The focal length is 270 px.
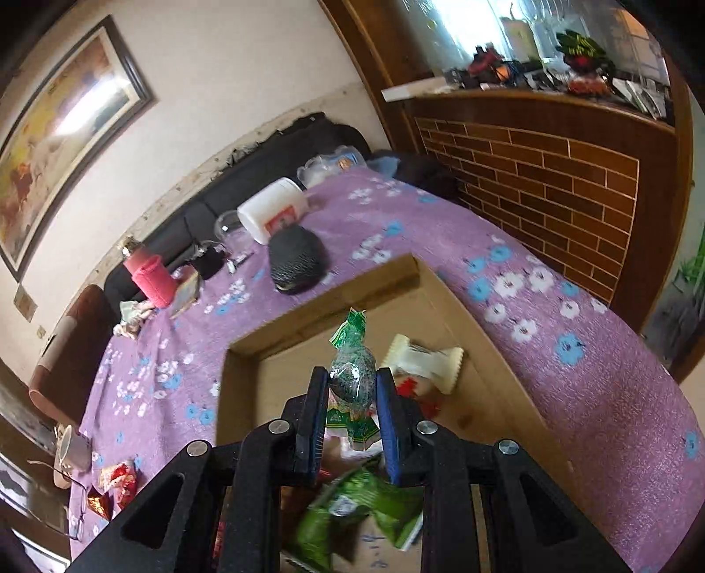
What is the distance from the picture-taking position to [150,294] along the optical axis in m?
0.50

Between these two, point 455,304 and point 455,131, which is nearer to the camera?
point 455,304

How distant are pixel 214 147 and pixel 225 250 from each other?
1.23 meters

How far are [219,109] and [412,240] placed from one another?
5.224 feet

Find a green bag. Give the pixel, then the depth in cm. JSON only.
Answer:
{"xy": [353, 511], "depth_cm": 11.4}

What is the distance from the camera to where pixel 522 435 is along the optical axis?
0.13 m

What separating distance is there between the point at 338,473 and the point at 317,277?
0.23m

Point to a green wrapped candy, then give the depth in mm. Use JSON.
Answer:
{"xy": [353, 379], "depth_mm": 113}

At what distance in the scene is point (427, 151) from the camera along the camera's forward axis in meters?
1.10

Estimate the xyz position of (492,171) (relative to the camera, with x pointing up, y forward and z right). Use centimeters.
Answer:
(45.7, 75.0, 49.3)

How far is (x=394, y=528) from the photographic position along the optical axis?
0.10 m

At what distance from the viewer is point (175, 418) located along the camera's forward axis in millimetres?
261

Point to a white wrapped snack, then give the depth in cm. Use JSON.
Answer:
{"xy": [425, 362], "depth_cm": 17.7}

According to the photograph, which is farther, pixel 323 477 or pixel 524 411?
pixel 323 477

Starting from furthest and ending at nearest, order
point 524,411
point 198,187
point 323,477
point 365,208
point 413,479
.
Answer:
point 198,187, point 365,208, point 323,477, point 524,411, point 413,479

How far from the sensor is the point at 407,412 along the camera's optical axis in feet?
0.29

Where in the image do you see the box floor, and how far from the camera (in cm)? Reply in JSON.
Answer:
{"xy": [282, 379], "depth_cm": 24.2}

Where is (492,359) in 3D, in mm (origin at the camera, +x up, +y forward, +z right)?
(-34, 150, 90)

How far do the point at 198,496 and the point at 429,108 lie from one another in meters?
1.21

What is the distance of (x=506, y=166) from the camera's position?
2.214ft

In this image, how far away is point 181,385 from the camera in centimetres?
29.7
